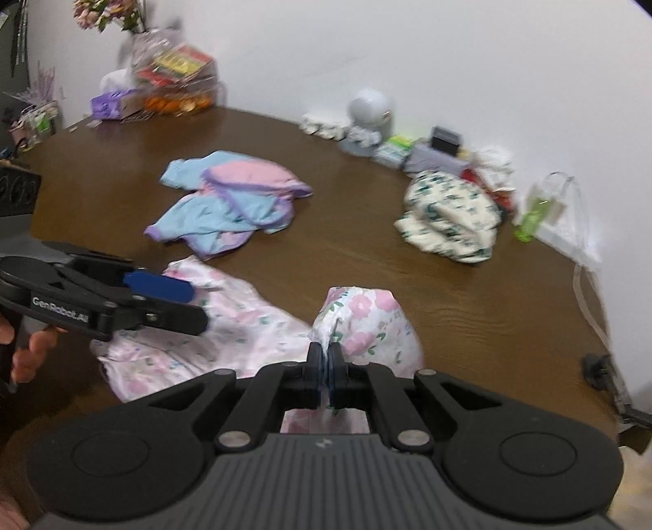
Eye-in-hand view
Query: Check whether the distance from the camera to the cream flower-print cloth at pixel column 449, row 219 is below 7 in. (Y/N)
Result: N
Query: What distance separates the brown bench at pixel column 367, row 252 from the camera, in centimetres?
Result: It's roughly 38.0 cm from the lens.
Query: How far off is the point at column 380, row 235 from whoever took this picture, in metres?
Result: Estimated at 0.407 m.
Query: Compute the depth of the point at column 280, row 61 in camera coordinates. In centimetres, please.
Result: Approximately 60.3 cm.
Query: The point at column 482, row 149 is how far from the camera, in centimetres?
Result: Approximately 50.2 cm.
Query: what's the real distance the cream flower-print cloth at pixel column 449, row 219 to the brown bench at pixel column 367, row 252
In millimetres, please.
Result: That's roughly 114 mm.
